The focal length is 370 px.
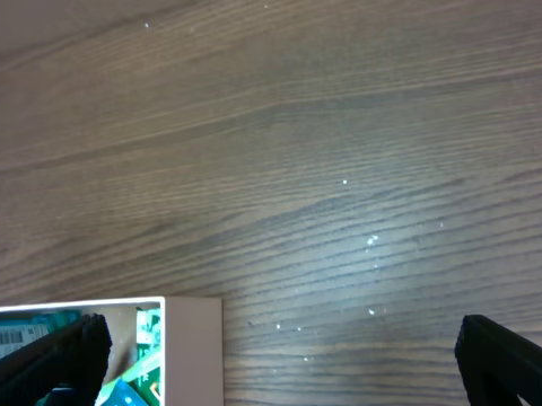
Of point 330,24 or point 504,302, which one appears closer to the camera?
point 504,302

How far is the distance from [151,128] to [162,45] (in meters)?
0.100

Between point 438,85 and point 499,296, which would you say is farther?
point 438,85

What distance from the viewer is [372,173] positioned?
316 mm

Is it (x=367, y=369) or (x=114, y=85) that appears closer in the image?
(x=367, y=369)

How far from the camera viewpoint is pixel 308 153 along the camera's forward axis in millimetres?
334

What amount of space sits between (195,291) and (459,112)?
0.278 meters

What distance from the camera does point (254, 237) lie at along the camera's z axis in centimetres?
32.6

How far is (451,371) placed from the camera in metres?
0.265

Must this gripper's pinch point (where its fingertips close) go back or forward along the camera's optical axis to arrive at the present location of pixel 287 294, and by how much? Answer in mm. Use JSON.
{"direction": "forward", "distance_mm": 212}

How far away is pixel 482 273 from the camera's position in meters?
0.277

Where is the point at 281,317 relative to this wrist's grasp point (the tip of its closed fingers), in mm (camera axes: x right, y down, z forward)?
(7, 60, 208)

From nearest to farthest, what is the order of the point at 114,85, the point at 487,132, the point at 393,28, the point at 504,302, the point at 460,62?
the point at 504,302
the point at 487,132
the point at 460,62
the point at 393,28
the point at 114,85

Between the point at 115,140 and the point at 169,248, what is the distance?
5.42 inches

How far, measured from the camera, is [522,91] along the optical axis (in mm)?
304

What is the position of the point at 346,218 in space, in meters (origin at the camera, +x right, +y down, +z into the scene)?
(0.064, 0.013, 0.312)

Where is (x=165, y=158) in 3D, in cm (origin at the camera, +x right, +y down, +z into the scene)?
(-10.5, -4.5, 36.9)

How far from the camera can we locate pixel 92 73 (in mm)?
421

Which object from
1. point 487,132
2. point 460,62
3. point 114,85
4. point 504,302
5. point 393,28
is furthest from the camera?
point 114,85

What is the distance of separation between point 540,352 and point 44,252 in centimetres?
41.5

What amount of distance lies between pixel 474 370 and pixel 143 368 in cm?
26.2

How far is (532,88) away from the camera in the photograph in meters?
0.303

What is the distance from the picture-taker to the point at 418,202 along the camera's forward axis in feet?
0.989

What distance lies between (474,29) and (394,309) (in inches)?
10.31

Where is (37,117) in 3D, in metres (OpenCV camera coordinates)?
(-0.268, -0.098, 0.423)

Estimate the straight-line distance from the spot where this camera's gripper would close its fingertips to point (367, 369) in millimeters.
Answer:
218

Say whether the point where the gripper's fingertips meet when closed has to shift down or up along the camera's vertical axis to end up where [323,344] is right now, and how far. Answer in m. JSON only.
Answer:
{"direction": "down", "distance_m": 0.078}
